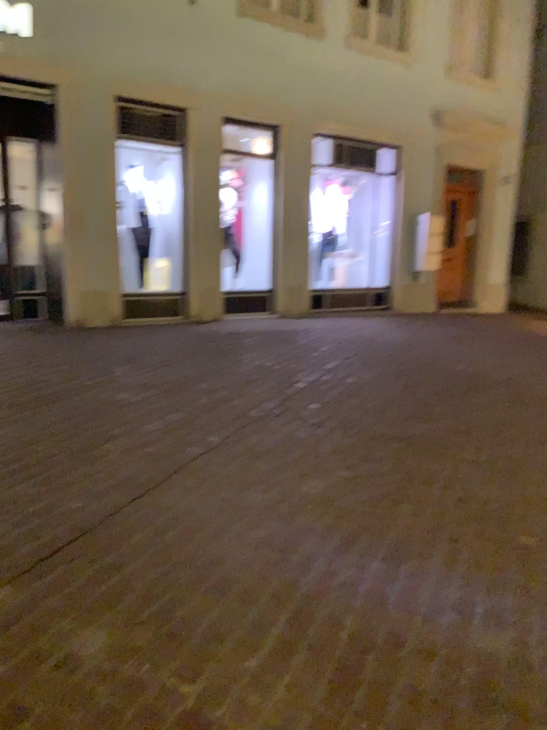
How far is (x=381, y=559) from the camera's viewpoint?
266cm

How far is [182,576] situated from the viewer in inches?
92.7

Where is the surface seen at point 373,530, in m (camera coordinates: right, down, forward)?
(0.48, 0.82, 2.88)

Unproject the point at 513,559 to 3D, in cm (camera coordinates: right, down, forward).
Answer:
(108, 91, 274)

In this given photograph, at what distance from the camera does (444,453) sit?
395 centimetres

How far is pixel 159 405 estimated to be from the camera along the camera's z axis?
420 cm

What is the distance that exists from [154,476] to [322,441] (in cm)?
122

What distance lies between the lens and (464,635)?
2.22 metres

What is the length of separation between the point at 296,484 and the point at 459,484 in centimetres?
96

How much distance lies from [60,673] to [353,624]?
39.3 inches

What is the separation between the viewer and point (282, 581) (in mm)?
2398

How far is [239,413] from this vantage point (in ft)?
13.9

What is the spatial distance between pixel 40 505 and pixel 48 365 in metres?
2.21

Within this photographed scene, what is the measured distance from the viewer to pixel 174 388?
15.0ft

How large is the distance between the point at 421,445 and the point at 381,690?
2312 millimetres

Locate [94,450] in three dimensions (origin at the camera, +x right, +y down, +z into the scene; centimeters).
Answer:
(-99, 52, 336)

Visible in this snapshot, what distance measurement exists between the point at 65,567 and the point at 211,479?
1008mm

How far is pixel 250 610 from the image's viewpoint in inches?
86.3
